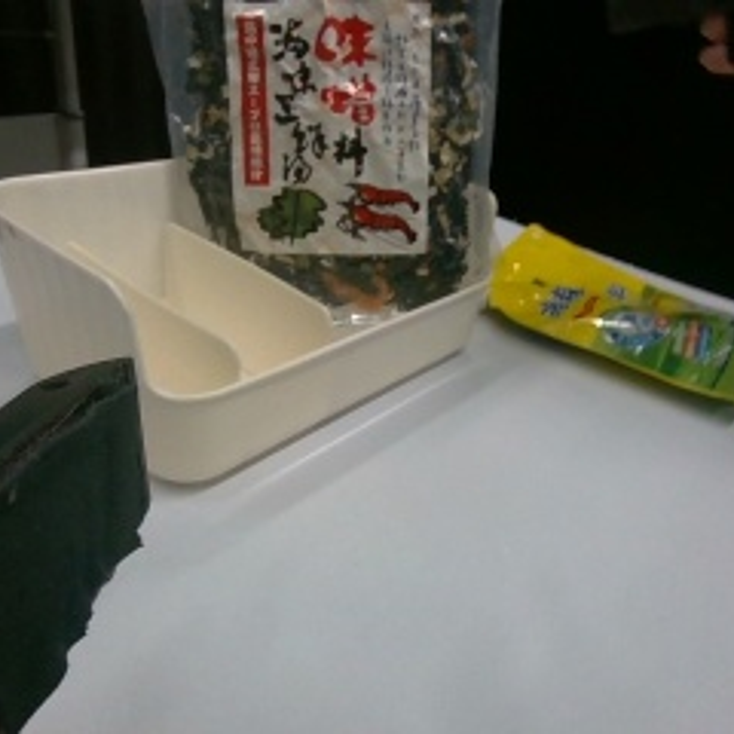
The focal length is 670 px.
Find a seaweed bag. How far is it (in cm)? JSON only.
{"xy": [328, 93], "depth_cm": 32.2}
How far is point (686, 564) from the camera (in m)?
0.28
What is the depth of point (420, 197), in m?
0.34
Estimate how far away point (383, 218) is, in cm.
34.3
